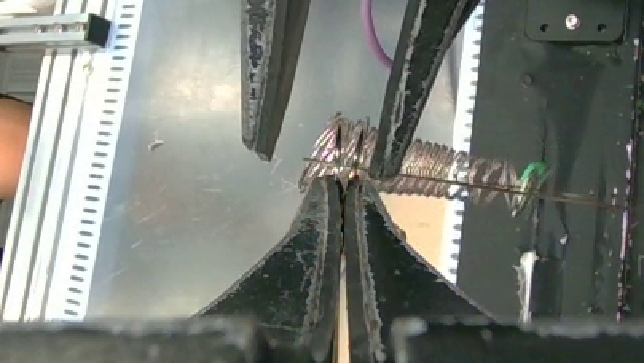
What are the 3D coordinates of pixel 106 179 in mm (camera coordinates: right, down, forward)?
(-209, -4, 680)

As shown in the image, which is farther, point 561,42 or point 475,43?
point 475,43

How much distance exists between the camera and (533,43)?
0.50 metres

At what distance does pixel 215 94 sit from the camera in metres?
0.63

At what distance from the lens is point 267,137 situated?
0.13 meters

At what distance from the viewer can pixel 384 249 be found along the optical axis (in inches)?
4.02

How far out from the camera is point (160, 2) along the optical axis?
67.5cm

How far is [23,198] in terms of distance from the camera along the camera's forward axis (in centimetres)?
72.9

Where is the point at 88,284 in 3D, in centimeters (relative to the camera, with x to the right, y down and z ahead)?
(-22.0, 9.6, 67.3)

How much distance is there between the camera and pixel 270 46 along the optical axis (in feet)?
0.38

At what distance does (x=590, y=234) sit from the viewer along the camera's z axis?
1.543 feet

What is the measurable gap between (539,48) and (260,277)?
1.484 ft

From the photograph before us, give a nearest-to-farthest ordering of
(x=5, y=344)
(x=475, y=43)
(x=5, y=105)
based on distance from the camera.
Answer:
(x=5, y=344) < (x=475, y=43) < (x=5, y=105)

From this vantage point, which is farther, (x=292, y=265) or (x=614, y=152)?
(x=614, y=152)

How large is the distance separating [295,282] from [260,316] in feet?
0.04

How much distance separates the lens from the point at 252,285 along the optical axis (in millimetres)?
90

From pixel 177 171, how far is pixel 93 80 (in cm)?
15.2

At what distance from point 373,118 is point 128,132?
0.26 metres

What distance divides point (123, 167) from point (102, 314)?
137mm

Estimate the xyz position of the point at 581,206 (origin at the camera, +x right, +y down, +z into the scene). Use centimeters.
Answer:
(18.1, 1.7, 47.5)

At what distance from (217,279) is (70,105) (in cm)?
25.7

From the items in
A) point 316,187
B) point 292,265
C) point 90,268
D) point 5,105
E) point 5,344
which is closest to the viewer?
point 5,344

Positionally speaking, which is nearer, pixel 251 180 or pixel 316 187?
pixel 316 187
